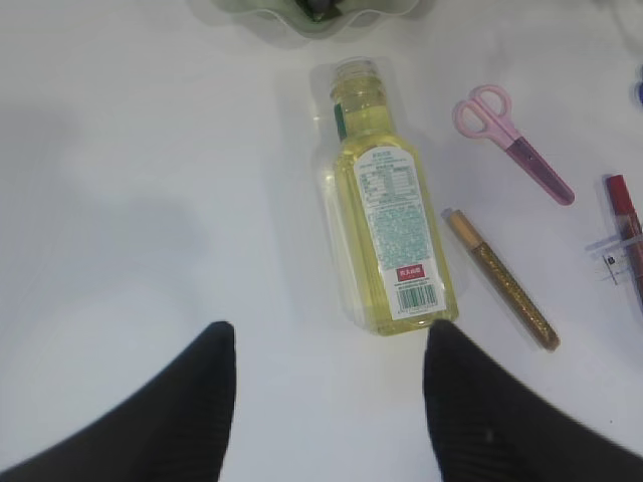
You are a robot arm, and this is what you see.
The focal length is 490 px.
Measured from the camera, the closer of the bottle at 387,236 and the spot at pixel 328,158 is the bottle at 387,236.
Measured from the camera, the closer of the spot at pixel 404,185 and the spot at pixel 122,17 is the spot at pixel 404,185.
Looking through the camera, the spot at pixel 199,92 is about 0.41 m away.
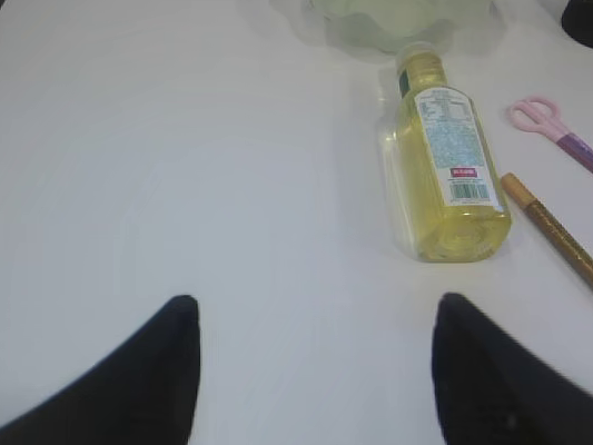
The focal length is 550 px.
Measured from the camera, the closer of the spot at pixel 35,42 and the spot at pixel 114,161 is the spot at pixel 114,161.
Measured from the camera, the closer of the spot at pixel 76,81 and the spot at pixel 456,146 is the spot at pixel 456,146.
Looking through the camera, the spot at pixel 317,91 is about 0.51 m away.
